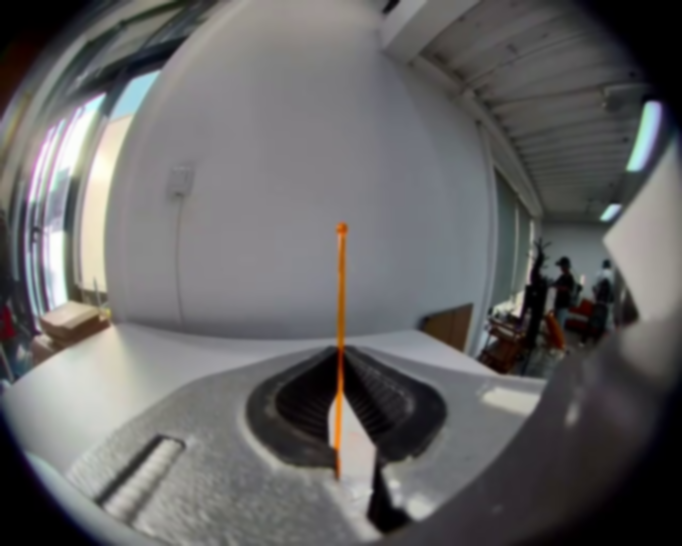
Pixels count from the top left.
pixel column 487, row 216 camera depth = 1038 mm
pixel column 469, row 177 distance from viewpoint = 884 mm
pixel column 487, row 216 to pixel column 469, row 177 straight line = 399 mm
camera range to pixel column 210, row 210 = 417 mm
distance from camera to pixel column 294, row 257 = 534 mm
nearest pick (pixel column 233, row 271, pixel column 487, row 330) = pixel column 233, row 271
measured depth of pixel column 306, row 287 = 560 mm
